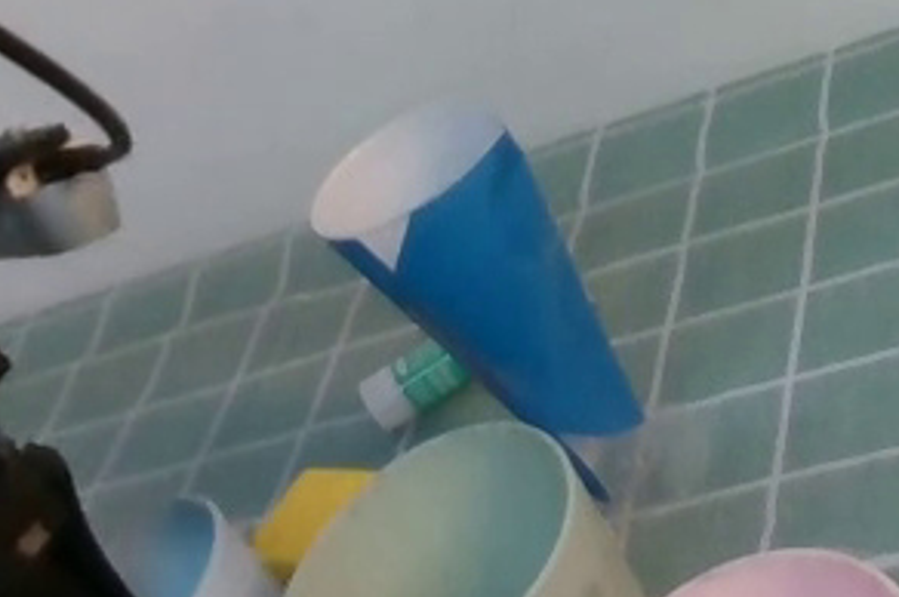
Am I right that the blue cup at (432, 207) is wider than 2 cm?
Yes.
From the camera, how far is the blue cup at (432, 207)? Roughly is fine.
It's roughly 47 cm from the lens.
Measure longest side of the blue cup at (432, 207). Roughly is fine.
Approximately 11 cm.
